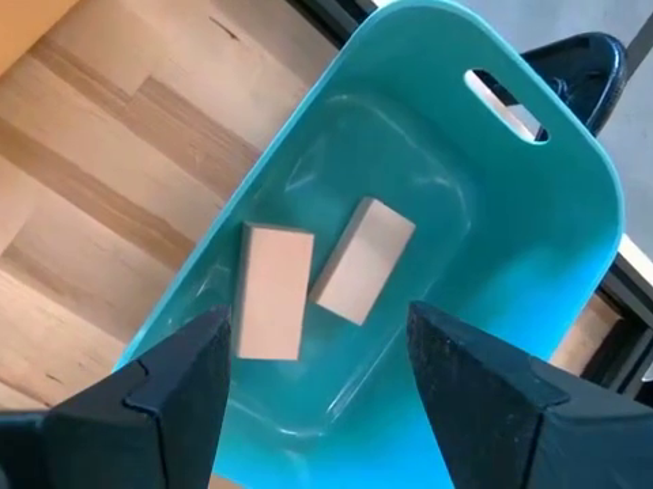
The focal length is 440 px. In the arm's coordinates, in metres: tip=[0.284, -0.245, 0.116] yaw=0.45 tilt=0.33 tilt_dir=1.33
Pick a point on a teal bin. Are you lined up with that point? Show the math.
Teal bin: pixel (391, 136)
Going straight down, the gripper lands at: (261, 265)
Offset right in the image ≈ 0.075 m
Offset up in the image ≈ 0.063 m
Image right, in the arm's axes = (cos(yaw), sin(yaw)) = (cos(0.45), sin(0.45)) = (0.900, 0.435)
Image up, in the arm's axes = (-sin(yaw), cos(yaw)) = (-0.435, 0.900)
Move = offset right × image right + offset up × image up = 0.075 × (0.900, 0.435) + 0.063 × (-0.435, 0.900) = (0.040, 0.089) m
Target = tip + move = (0.284, -0.245) + (0.040, 0.089) = (0.324, -0.156) m
Distance to move = √(0.040² + 0.089²) = 0.098 m
Lined up (within 0.02 m)? 0.098 ≥ 0.02, so no
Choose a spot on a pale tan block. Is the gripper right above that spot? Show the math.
Pale tan block: pixel (348, 285)
Going straight down, the gripper lands at: (261, 265)
Offset right in the image ≈ 0.048 m
Offset up in the image ≈ -0.014 m
Image right, in the arm's axes = (cos(yaw), sin(yaw)) = (cos(0.45), sin(0.45)) = (0.900, 0.435)
Image up, in the arm's axes = (-sin(yaw), cos(yaw)) = (-0.435, 0.900)
Move = offset right × image right + offset up × image up = 0.048 × (0.900, 0.435) + (-0.014) × (-0.435, 0.900) = (0.049, 0.008) m
Target = tip + move = (0.284, -0.245) + (0.049, 0.008) = (0.333, -0.237) m
Distance to move = √(0.049² + 0.008²) = 0.050 m
Lined up (within 0.02 m)? 0.050 ≥ 0.02, so no
